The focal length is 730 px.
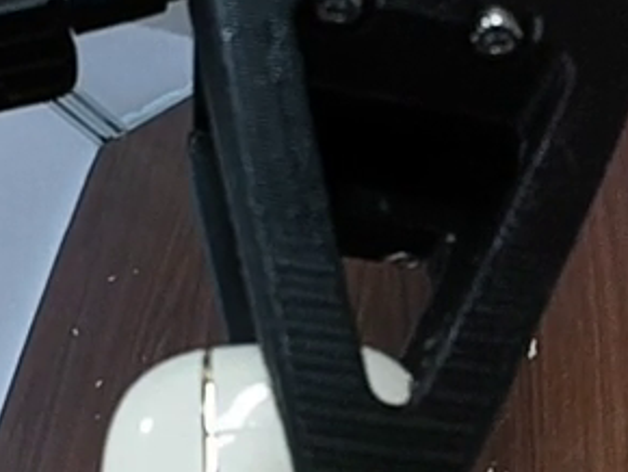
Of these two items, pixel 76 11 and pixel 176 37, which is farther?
pixel 176 37

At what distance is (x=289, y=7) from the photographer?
8.4 centimetres

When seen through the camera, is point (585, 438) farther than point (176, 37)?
No

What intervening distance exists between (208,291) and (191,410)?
44.9 cm

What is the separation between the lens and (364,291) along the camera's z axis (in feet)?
1.395

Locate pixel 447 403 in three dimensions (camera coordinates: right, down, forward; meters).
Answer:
(0.015, 0.018, 0.077)

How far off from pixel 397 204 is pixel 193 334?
0.409m

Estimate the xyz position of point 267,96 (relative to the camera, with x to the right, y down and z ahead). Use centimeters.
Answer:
(-0.5, -1.6, 8.1)

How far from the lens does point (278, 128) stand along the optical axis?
0.264ft

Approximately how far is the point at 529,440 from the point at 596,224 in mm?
113

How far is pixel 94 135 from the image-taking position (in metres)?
0.868

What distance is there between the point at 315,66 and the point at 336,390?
0.044 meters

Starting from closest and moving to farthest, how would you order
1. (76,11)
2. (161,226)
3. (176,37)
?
(76,11), (161,226), (176,37)

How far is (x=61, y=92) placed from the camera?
13.1cm

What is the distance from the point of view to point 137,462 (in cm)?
8.2

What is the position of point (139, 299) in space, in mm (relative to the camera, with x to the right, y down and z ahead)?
(-143, 53, 585)

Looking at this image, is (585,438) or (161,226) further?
(161,226)

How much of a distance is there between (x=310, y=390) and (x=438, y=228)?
0.056 meters

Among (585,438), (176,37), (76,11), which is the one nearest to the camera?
(76,11)

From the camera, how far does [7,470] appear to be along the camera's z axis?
0.575 meters

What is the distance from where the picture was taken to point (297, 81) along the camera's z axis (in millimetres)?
82

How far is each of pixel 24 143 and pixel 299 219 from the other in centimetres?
78.8

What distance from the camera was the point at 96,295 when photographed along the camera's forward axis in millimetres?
639
